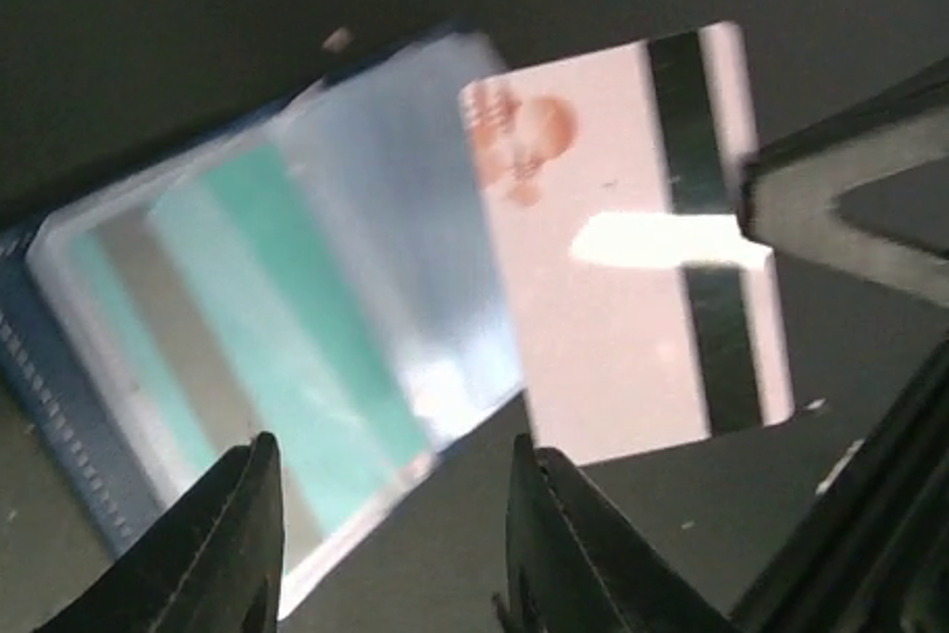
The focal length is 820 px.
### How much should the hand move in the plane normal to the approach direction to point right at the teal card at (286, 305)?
0.026 meters to the left, then 0.029 meters down

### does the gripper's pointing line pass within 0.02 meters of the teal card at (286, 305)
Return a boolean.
false

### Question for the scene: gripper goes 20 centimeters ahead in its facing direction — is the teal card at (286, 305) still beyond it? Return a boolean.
false

